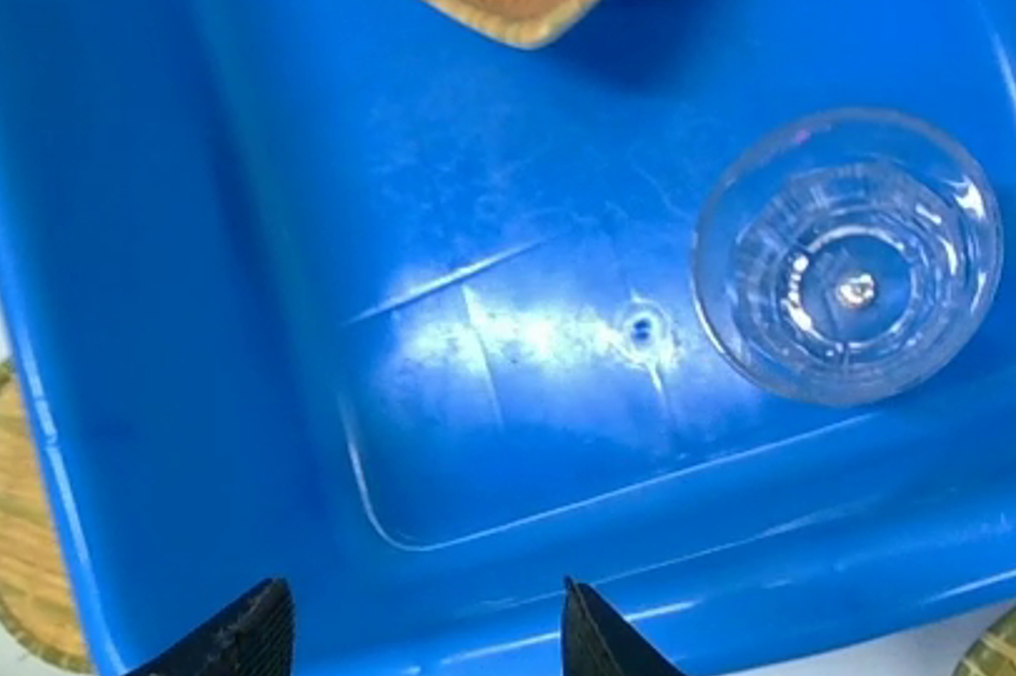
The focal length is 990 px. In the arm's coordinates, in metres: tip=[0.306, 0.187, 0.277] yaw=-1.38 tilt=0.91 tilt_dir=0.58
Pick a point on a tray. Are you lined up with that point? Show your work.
Tray: pixel (344, 256)
Where the gripper would land if it went straight down: (737, 501)
Gap right in the picture ≈ -0.179 m
Gap up in the picture ≈ 0.105 m
Picture right, in the arm's axes = (cos(yaw), sin(yaw)) = (cos(-1.38), sin(-1.38)) = (0.190, -0.982)
Picture up, in the arm's axes = (-sin(yaw), cos(yaw)) = (0.982, 0.190)
Move = gap right × picture right + gap up × picture up = -0.179 × (0.190, -0.982) + 0.105 × (0.982, 0.190) = (0.069, 0.196) m
New position = tip + move = (0.306, 0.187) + (0.069, 0.196) = (0.375, 0.383) m
Length of the move = √(0.069² + 0.196²) = 0.208 m
Lined up (within 0.02 m)? 0.208 ≥ 0.02, so no
